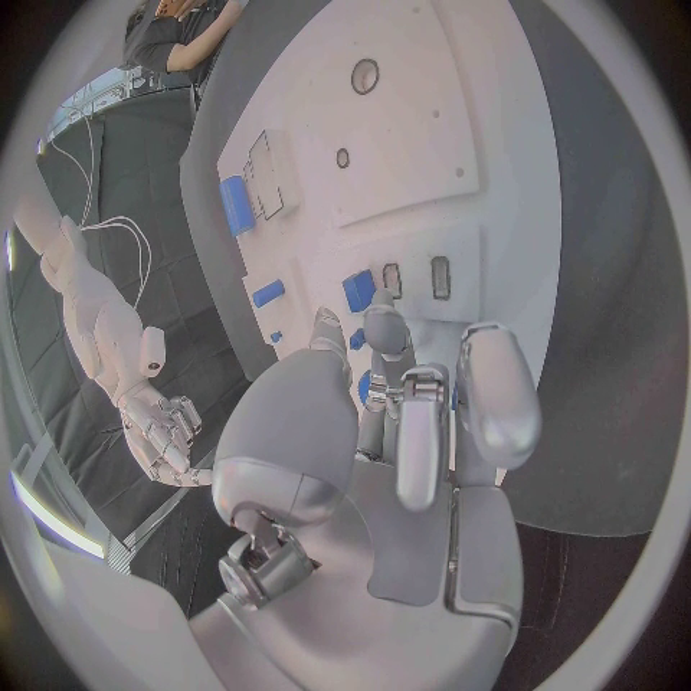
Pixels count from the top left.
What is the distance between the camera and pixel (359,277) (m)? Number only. 0.14
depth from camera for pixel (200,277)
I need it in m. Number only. 0.82
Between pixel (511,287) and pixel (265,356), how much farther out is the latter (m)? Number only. 0.33
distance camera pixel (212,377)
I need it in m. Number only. 0.98
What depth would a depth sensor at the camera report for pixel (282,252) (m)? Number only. 0.22
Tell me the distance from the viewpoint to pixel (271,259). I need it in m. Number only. 0.24
